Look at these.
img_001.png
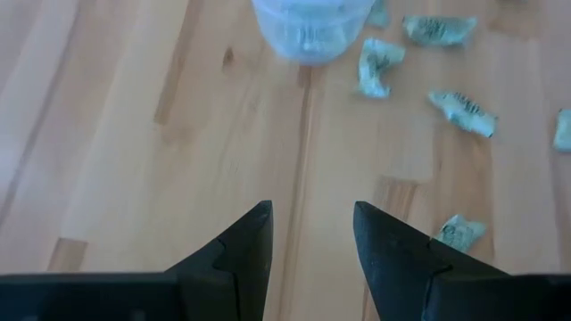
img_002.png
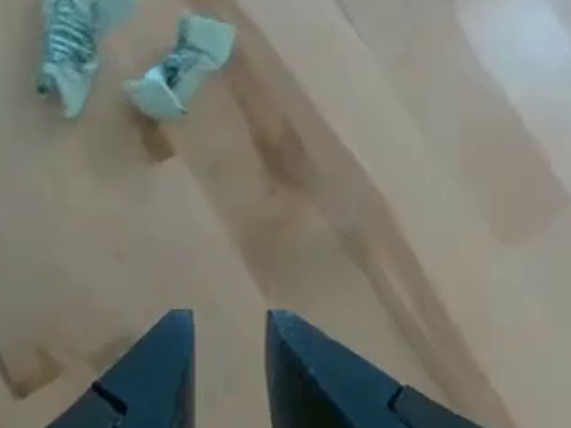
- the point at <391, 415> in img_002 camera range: 6.9 cm
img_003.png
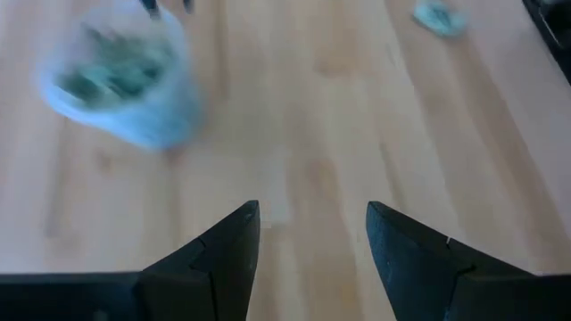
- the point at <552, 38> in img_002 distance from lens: 27.9 cm
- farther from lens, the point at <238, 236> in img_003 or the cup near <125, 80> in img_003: The cup near <125, 80> in img_003
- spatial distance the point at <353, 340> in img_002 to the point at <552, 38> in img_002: 15.7 cm
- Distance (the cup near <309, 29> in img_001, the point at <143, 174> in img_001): 15.8 cm
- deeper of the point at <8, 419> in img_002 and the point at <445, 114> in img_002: The point at <445, 114> in img_002
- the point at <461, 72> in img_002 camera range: 26.0 cm
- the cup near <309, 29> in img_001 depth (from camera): 18.5 cm
